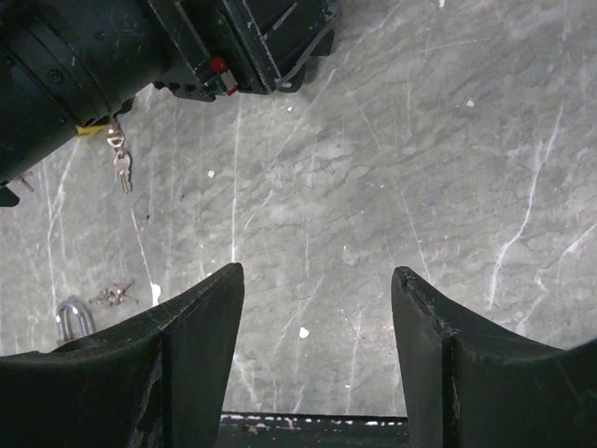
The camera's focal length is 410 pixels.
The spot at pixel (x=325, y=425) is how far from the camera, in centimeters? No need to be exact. 34 centimeters
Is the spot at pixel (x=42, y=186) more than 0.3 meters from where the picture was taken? yes
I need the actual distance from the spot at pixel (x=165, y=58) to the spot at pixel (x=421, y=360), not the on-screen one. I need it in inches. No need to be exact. 7 inches
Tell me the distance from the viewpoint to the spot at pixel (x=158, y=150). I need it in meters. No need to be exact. 0.40 meters
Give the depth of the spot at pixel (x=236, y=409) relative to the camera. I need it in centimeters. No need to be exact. 40 centimeters
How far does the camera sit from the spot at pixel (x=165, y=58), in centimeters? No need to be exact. 21 centimeters
